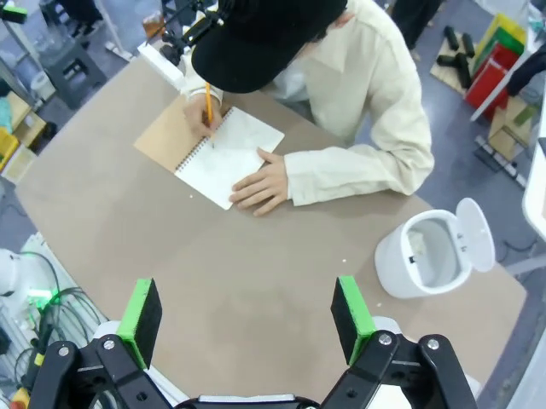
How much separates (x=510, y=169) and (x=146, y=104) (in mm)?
2088

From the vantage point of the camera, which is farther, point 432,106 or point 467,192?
point 432,106

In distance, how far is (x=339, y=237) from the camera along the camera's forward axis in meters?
0.588

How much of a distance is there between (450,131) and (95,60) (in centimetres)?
260.7

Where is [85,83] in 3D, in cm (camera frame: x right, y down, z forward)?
(-135.4, -92.8, 181.9)

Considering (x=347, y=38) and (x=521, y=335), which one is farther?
(x=521, y=335)

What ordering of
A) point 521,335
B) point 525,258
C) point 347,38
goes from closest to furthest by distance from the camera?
point 347,38, point 521,335, point 525,258

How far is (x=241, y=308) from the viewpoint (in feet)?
1.795

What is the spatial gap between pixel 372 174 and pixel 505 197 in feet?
5.416

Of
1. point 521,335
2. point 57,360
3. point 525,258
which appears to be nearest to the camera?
point 57,360

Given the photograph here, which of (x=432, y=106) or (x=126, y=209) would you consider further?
(x=432, y=106)

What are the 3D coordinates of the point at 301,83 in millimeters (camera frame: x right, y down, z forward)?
(65, -297, 674)

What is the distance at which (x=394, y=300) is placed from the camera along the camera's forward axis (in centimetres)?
55.0

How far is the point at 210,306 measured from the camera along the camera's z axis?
0.547m

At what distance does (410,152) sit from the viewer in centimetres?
56.1

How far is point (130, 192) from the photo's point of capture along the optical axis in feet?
2.021

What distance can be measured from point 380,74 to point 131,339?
59.1 centimetres

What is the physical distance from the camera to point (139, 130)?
66.4 centimetres

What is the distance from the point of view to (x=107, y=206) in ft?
1.986

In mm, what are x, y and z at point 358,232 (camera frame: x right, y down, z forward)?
(167, 39, 592)

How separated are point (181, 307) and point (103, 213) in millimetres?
267

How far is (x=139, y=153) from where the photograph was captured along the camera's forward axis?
644 mm

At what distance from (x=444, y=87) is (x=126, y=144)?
6.863 ft
